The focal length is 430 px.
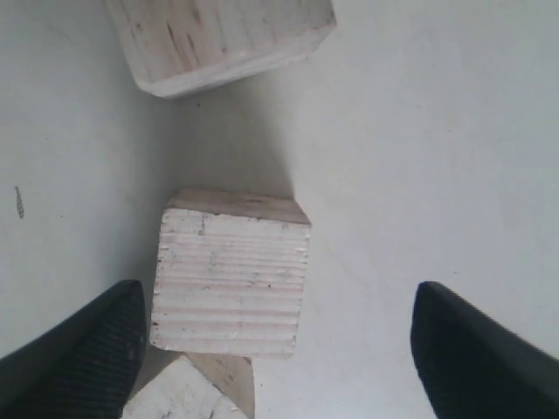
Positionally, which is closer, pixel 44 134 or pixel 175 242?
pixel 175 242

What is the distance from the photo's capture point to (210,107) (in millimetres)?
185

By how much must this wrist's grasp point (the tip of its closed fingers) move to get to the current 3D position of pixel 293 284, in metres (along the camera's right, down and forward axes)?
(0.006, 0.000, 0.028)

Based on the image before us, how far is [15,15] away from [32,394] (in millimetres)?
162

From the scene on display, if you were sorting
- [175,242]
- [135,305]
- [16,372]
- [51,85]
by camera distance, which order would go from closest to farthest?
[16,372] → [135,305] → [175,242] → [51,85]

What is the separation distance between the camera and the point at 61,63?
17.8cm

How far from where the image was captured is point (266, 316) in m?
0.149

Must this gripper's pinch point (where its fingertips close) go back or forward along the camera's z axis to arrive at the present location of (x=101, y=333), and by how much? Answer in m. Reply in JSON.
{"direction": "back", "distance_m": 0.028}

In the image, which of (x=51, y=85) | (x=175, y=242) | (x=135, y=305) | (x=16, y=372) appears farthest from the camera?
(x=51, y=85)

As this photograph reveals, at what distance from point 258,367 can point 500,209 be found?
0.138m

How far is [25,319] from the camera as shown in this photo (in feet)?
0.651

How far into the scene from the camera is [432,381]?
0.107 metres

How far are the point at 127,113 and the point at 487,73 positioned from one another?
0.156 meters

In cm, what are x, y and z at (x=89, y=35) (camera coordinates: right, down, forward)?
(-7.7, -6.4, 17.6)

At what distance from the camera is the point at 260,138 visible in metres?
0.189

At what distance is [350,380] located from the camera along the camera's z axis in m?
0.216

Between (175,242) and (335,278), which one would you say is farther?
(335,278)

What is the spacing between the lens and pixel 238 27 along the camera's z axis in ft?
0.401

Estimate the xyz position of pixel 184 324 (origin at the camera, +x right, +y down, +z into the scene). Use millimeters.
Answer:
(-32, 45, 147)

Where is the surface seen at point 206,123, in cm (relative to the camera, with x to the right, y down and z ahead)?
(-3.1, -3.0, 18.6)

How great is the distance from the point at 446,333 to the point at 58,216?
0.538 feet

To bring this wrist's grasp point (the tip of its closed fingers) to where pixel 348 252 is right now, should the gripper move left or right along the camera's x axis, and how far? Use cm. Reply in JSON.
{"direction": "right", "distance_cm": 3.3}

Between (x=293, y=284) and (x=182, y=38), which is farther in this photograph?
(x=293, y=284)

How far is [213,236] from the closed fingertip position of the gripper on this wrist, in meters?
0.036

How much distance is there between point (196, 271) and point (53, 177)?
0.087 m

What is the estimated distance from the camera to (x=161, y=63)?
0.123 m

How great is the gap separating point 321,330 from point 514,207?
0.354ft
